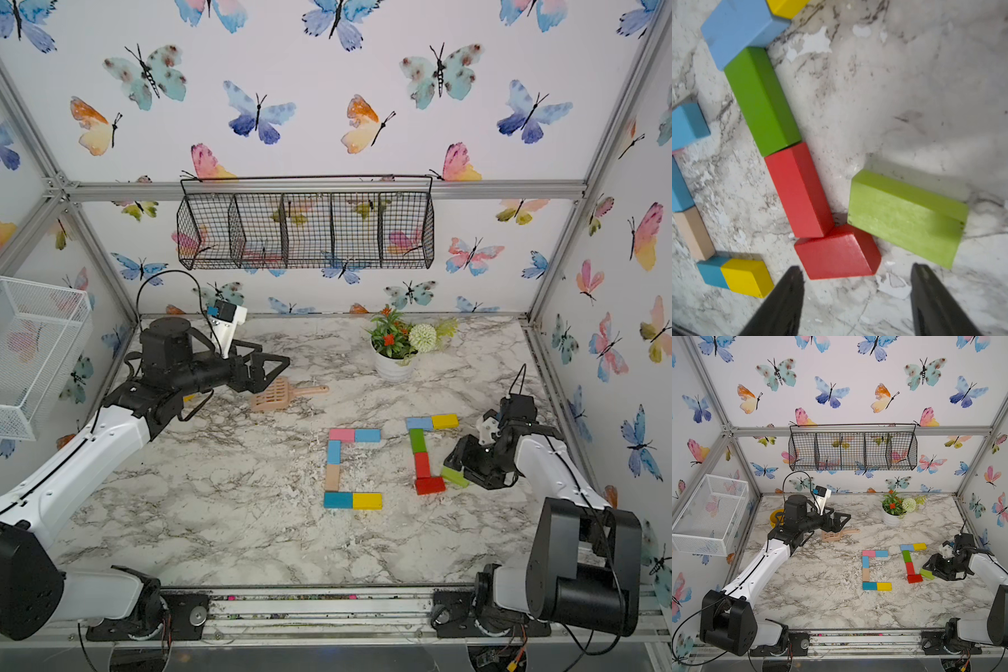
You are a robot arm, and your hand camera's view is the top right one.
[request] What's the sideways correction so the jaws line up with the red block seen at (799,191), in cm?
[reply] Should be 3.5 cm left.
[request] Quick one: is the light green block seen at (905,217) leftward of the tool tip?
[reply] No
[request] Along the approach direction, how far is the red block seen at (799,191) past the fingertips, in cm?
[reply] Roughly 5.8 cm ahead of the tips.
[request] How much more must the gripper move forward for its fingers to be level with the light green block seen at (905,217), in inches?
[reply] Approximately 1.0 in.
